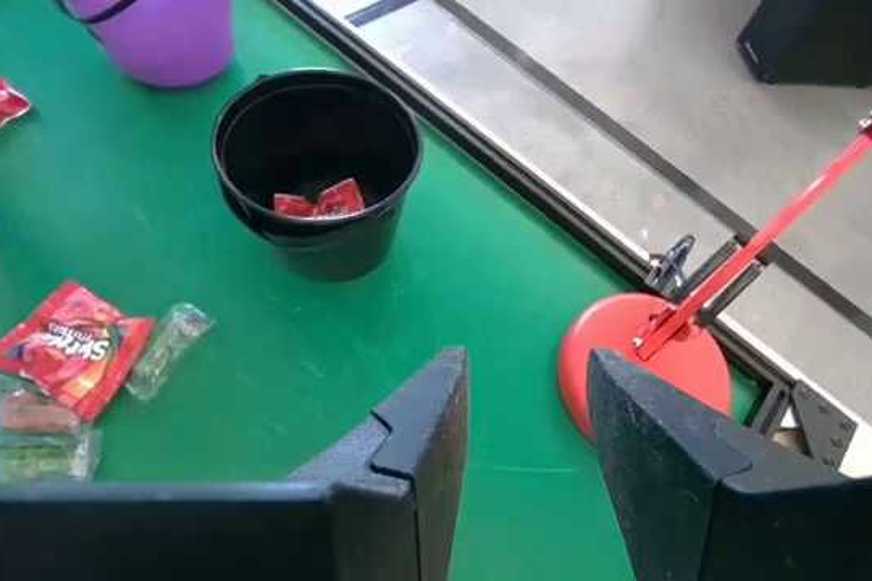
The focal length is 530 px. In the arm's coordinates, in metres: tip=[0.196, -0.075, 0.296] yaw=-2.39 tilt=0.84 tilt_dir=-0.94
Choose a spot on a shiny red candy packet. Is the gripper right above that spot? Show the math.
Shiny red candy packet: pixel (71, 347)
Where the gripper would land: (447, 505)
Error right in the image ≈ -0.275 m
Error up in the image ≈ 0.098 m
Image right, in the arm's axes = (cos(yaw), sin(yaw)) = (cos(-2.39), sin(-2.39)) = (-0.731, -0.683)
Image up, in the arm's axes = (-sin(yaw), cos(yaw)) = (0.683, -0.731)
Move = error right · image right + error up · image up = -0.275 · (-0.731, -0.683) + 0.098 · (0.683, -0.731) = (0.268, 0.116) m
Goal = tip + move = (0.196, -0.075) + (0.268, 0.116) = (0.464, 0.041) m
Distance to move = √(0.268² + 0.116²) = 0.292 m
Lined up (within 0.02 m)? 0.292 ≥ 0.02, so no
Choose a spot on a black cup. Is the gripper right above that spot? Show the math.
Black cup: pixel (317, 128)
Where the gripper would land: (447, 505)
Error right in the image ≈ -0.126 m
Error up in the image ≈ 0.291 m
Image right, in the arm's axes = (cos(yaw), sin(yaw)) = (cos(-2.39), sin(-2.39)) = (-0.731, -0.683)
Image up, in the arm's axes = (-sin(yaw), cos(yaw)) = (0.683, -0.731)
Move = error right · image right + error up · image up = -0.126 · (-0.731, -0.683) + 0.291 · (0.683, -0.731) = (0.291, -0.127) m
Goal = tip + move = (0.196, -0.075) + (0.291, -0.127) = (0.487, -0.202) m
Distance to move = √(0.291² + (-0.127)²) = 0.318 m
Lined up (within 0.02 m)? 0.318 ≥ 0.02, so no
